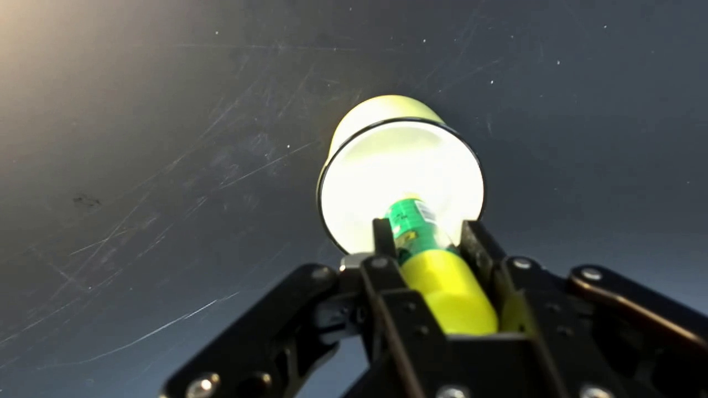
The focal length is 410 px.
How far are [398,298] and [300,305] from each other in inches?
1.00

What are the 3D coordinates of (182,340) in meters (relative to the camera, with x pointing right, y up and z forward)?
(-0.167, -0.134, 0.390)

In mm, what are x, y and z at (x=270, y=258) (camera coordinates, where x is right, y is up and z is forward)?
(-74, -49, 349)

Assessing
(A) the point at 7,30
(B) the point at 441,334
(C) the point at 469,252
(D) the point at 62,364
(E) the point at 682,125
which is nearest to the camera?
(B) the point at 441,334

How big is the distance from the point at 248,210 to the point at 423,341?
0.868 feet

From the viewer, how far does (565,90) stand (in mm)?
289

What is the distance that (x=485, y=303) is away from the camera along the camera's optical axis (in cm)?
12.8

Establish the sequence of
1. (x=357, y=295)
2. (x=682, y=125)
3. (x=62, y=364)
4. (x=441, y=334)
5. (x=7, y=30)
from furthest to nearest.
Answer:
(x=62, y=364) > (x=682, y=125) > (x=7, y=30) > (x=357, y=295) > (x=441, y=334)

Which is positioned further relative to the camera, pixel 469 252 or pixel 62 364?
pixel 62 364

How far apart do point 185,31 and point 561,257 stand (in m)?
0.344

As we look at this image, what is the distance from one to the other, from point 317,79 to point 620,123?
224mm

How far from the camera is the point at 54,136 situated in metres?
0.299

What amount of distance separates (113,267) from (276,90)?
0.705 ft

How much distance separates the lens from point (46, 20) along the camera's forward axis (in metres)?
0.264

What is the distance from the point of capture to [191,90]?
0.286m

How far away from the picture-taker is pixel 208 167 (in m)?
0.311

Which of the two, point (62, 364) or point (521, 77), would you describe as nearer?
point (521, 77)

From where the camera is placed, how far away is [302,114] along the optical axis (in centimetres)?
29.4

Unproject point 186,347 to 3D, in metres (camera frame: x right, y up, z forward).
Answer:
(-0.165, -0.143, 0.395)

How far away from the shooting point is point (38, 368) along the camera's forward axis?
0.404 metres

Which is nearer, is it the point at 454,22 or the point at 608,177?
the point at 454,22

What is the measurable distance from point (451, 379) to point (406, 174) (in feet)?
0.537

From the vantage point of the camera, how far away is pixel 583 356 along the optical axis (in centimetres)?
8.1
